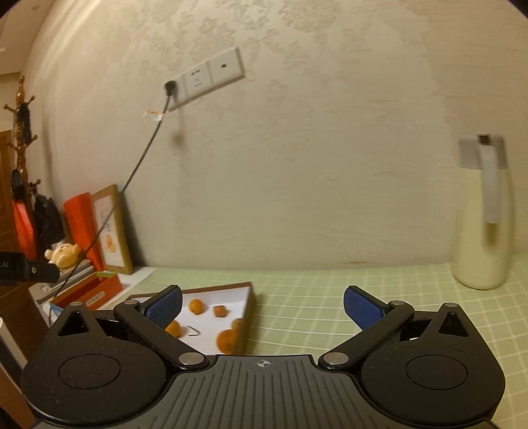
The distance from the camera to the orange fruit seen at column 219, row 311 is 46.1 cm.
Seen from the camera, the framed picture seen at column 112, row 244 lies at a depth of 85.2 cm.
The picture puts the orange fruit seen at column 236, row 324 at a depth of 39.8 cm.
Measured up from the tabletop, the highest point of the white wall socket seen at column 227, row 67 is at 54.7 cm.
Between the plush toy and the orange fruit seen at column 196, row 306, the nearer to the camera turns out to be the orange fruit.
